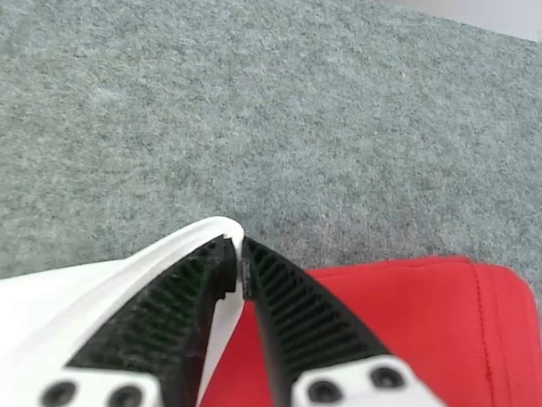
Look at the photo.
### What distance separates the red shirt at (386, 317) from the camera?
17.0 cm

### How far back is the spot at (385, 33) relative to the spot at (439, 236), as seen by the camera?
4.0 cm

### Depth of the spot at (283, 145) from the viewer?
21.1 cm

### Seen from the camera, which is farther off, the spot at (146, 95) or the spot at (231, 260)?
The spot at (146, 95)

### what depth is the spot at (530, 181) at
25.1 cm

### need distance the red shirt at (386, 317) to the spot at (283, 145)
9.7 cm

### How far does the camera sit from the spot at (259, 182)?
20.0 cm

